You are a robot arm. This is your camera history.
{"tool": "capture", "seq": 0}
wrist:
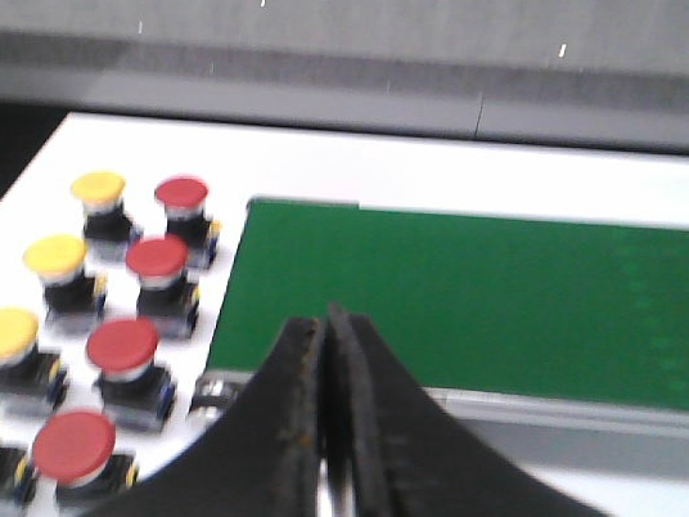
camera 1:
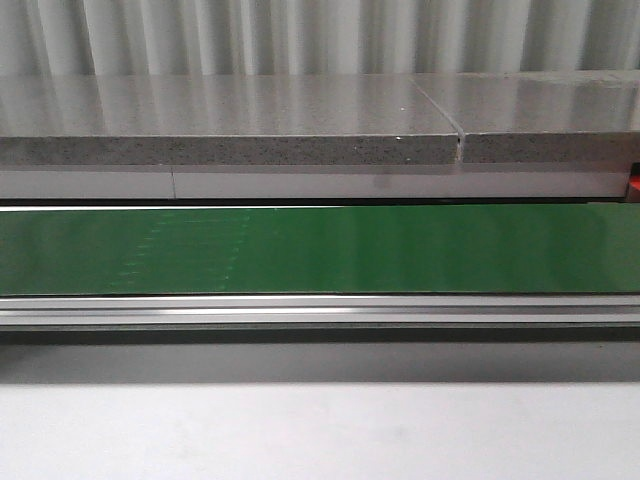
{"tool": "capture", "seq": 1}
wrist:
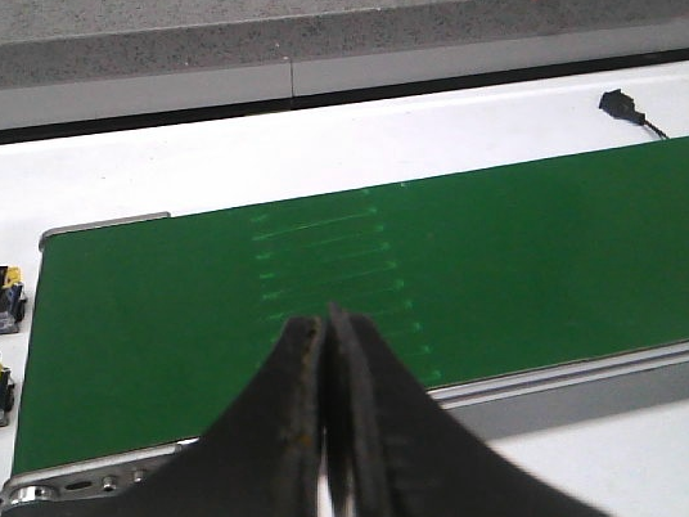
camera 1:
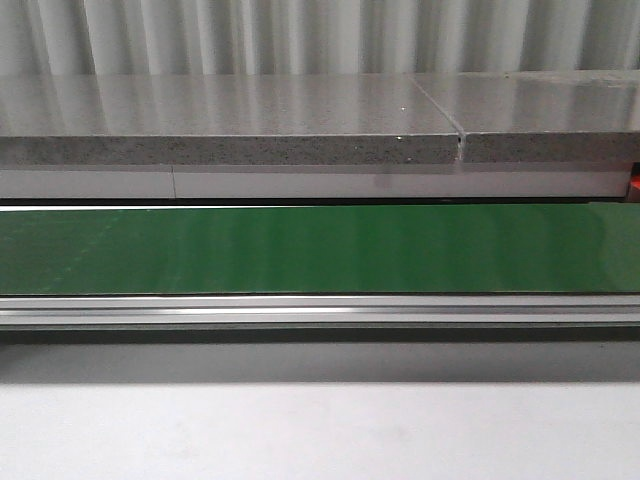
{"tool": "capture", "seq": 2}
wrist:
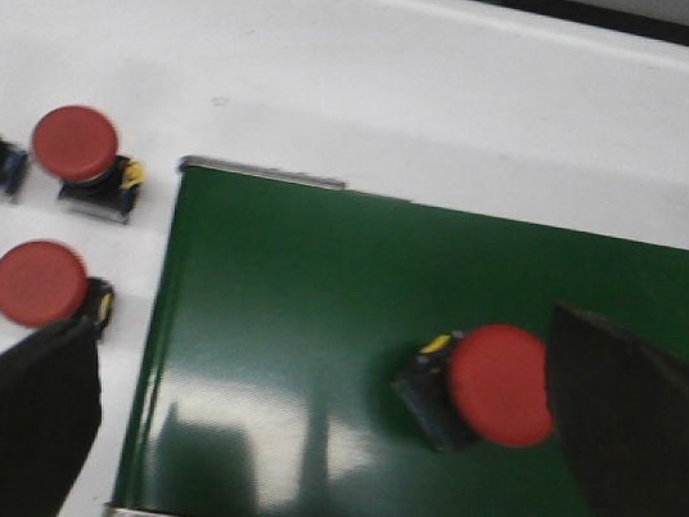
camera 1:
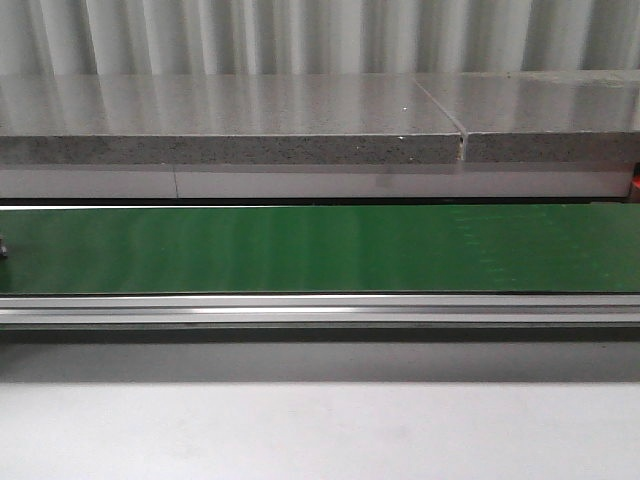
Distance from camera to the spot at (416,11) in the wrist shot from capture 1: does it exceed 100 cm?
No
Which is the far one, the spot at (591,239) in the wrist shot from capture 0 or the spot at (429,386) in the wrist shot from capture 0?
spot at (591,239) in the wrist shot from capture 0
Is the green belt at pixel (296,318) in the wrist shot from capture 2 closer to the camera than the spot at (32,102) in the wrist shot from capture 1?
Yes
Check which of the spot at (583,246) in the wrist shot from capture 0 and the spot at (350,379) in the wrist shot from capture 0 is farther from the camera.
spot at (583,246) in the wrist shot from capture 0
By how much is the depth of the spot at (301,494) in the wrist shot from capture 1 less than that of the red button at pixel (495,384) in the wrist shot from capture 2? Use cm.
15.7
